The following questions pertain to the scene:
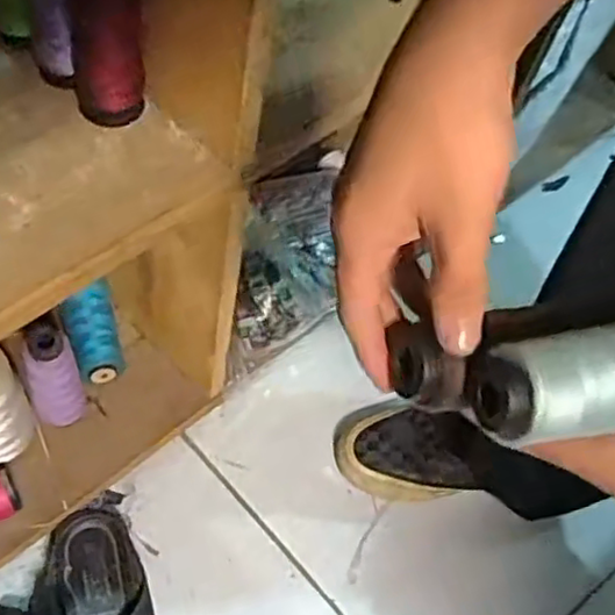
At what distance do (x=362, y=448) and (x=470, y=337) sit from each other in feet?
1.494

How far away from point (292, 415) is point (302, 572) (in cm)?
18.7

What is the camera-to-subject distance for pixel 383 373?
13.05 inches

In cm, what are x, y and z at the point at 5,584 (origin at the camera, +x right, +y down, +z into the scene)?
(-28.4, 26.0, 62.1)

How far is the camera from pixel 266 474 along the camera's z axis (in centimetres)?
74.5

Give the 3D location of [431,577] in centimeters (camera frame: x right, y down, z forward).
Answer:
(12.8, 27.6, 73.3)

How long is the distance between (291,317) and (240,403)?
11.6cm

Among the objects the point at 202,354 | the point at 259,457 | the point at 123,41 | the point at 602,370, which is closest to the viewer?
the point at 602,370

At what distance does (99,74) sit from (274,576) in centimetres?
47.5

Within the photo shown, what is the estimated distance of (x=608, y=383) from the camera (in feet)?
0.970

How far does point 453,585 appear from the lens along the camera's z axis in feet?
2.409

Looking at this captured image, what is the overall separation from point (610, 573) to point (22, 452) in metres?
0.603

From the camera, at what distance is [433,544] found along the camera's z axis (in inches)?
29.75

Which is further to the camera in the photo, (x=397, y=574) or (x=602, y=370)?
(x=397, y=574)

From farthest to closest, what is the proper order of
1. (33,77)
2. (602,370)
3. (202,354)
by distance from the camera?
(202,354)
(33,77)
(602,370)

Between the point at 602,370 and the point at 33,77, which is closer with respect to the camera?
the point at 602,370

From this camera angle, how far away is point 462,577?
74.3 cm

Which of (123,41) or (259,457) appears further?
(259,457)

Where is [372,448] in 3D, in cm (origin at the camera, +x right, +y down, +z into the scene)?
(6.6, 14.5, 74.5)

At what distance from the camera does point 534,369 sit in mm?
298

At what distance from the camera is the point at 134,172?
1.584 feet

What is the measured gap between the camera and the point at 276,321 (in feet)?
2.462

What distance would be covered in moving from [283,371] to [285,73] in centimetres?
36.7
